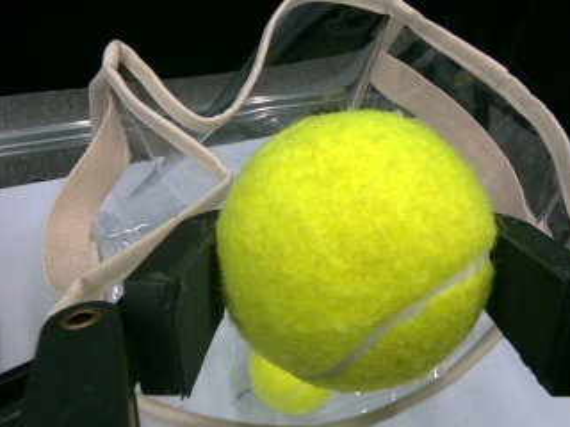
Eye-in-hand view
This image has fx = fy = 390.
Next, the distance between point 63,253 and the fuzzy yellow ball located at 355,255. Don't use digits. Eight inches.
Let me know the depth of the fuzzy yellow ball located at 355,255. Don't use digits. Three inches.
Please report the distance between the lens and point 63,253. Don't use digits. Eight inches.
